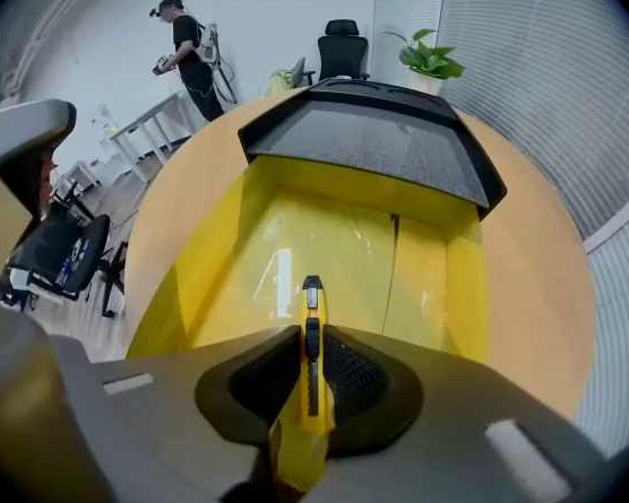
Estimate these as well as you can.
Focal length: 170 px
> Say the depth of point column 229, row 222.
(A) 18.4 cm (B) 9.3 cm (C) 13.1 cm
(C) 13.1 cm
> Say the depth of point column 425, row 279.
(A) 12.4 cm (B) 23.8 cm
(A) 12.4 cm
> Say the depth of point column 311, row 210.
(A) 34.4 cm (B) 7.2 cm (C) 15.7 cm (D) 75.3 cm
(C) 15.7 cm
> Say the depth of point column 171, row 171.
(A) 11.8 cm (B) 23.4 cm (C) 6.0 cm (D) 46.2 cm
(B) 23.4 cm
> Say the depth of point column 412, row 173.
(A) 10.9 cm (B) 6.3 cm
(A) 10.9 cm
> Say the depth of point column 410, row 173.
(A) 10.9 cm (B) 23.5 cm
(A) 10.9 cm
